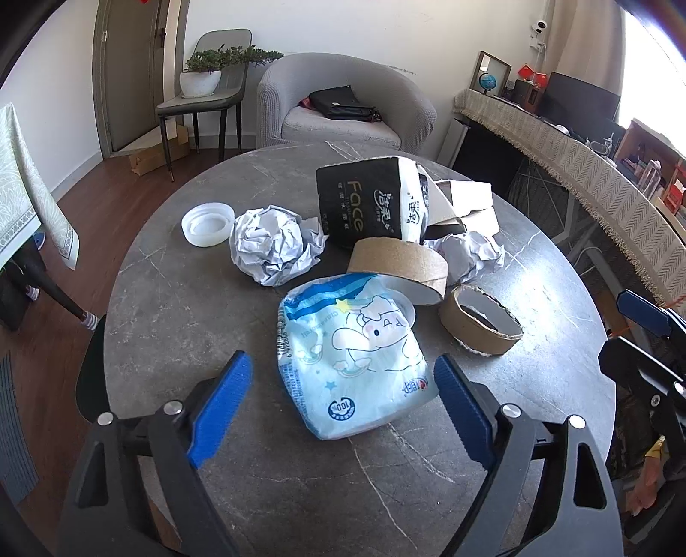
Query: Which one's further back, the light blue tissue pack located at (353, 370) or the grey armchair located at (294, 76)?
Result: The grey armchair
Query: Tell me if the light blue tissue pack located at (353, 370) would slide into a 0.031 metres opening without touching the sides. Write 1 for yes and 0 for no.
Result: 0
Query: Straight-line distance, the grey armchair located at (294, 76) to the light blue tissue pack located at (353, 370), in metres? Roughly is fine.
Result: Approx. 1.27 metres
